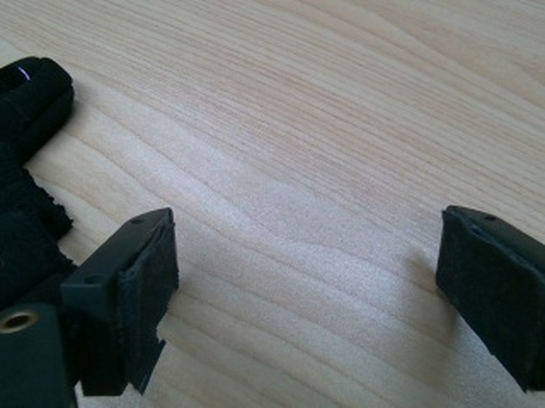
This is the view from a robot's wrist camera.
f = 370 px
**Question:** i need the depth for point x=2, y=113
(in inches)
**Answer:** 4.7 inches

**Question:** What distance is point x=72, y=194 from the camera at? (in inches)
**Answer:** 4.7 inches

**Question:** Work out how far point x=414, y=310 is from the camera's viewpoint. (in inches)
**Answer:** 4.0 inches

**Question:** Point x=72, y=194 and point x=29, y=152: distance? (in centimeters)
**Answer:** 2.3 centimeters

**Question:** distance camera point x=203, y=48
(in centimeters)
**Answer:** 15.4 centimeters

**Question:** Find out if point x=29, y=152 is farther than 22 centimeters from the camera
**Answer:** Nope

